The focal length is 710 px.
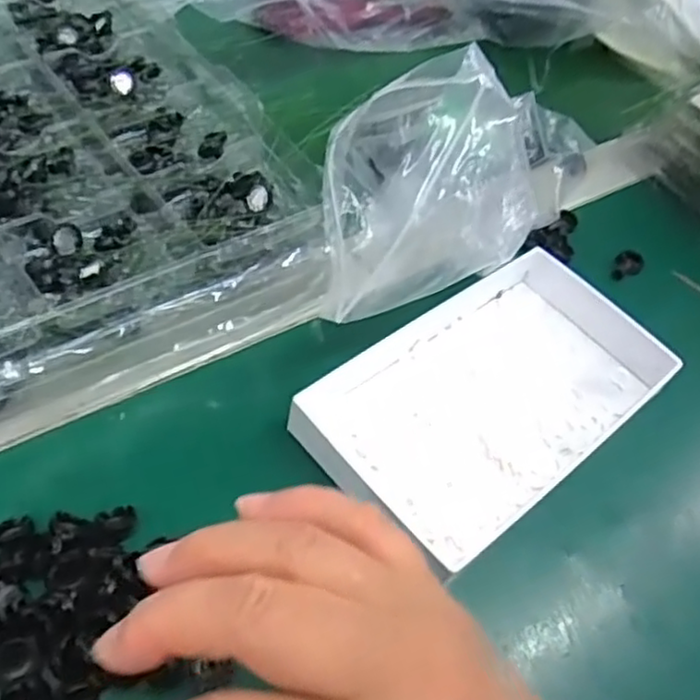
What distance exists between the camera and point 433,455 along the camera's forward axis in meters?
0.33

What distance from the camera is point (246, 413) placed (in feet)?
1.08

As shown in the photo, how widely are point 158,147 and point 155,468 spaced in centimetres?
16.8

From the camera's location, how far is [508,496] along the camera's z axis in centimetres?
31.7

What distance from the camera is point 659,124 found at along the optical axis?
18.73 inches

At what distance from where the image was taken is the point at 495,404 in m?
0.36

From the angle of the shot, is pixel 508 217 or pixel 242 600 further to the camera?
pixel 508 217

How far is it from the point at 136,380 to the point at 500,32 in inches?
17.47

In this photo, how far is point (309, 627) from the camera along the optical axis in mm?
158

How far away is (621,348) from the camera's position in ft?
1.25

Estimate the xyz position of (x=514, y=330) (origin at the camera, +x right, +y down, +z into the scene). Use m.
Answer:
(0.091, -0.011, 0.390)

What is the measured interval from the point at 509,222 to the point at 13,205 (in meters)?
0.23

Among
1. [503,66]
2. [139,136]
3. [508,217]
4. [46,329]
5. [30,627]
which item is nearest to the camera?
[30,627]

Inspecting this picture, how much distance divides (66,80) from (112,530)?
0.26 meters

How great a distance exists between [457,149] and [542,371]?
13.1 cm

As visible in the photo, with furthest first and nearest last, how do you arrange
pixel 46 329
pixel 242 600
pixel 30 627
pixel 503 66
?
1. pixel 503 66
2. pixel 46 329
3. pixel 30 627
4. pixel 242 600

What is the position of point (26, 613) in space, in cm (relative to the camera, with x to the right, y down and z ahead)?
(-11.4, 9.3, 25.0)

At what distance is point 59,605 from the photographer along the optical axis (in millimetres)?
250

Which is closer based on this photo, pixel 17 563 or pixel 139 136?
pixel 17 563

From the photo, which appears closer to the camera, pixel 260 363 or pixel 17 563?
pixel 17 563

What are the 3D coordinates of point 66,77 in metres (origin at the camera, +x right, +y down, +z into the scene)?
(-0.158, -0.151, 0.394)

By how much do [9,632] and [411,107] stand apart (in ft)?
0.87

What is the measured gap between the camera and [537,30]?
0.59m
